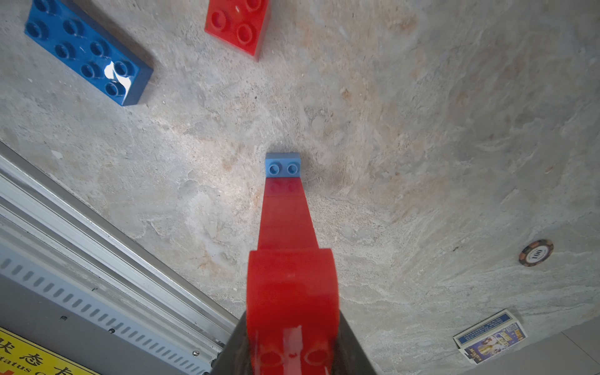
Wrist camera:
Which direction, left or right in the image, do you nudge the light blue brick at (282,166) to move it farther from the poker chip at (536,252)?
=> left
Taking x as the pixel column, increasing rightward, which object would argmax over x return: the poker chip at (536,252) or the light blue brick at (282,166)?
=> the poker chip
Turn this picture through a half turn: is the small printed card box at (490,337) then on the right or left of it?
=> left
